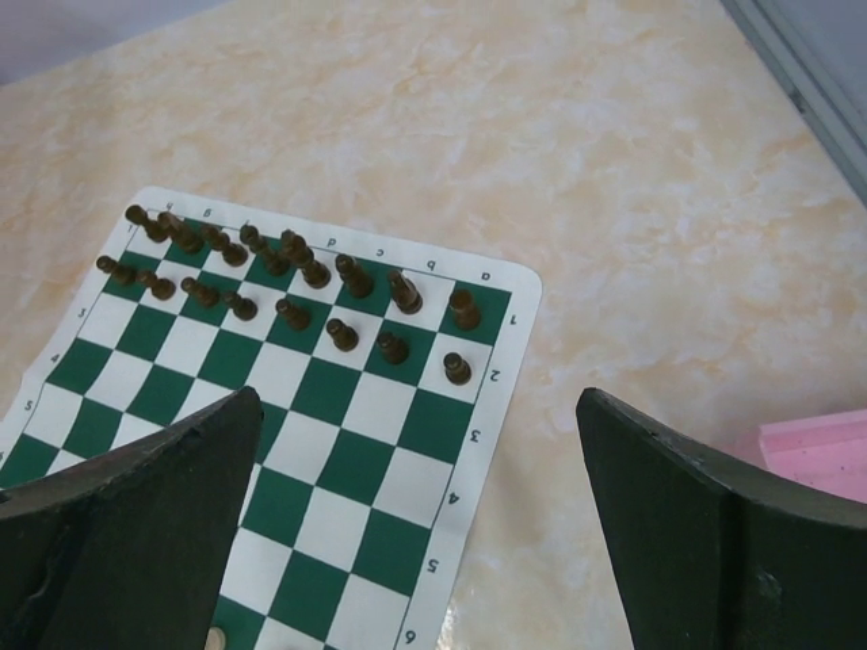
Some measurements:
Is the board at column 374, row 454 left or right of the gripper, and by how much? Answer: 3.1 centimetres left
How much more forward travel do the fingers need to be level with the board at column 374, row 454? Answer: 6.5 centimetres
